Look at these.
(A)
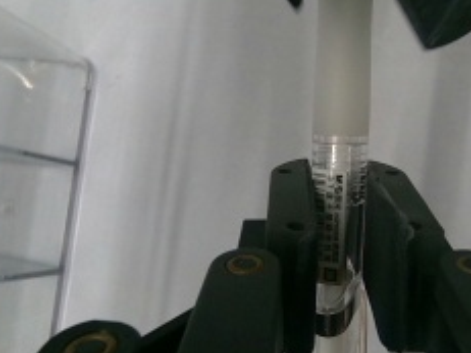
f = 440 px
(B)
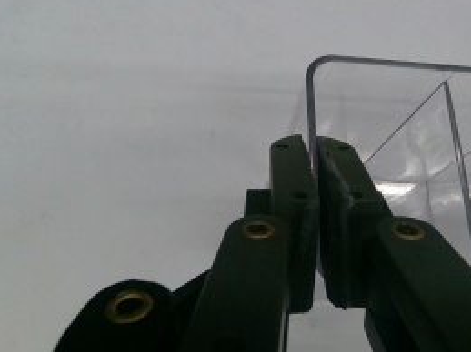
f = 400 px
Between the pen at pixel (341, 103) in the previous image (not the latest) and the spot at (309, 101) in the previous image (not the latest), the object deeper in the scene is the spot at (309, 101) in the previous image (not the latest).
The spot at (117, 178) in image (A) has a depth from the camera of 0.182 m.
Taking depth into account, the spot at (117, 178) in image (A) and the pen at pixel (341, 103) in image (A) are 0.122 m apart.
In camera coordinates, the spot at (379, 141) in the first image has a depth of 0.154 m.
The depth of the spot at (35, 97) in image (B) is 0.212 m.
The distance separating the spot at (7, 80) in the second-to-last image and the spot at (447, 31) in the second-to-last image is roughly 0.180 m.
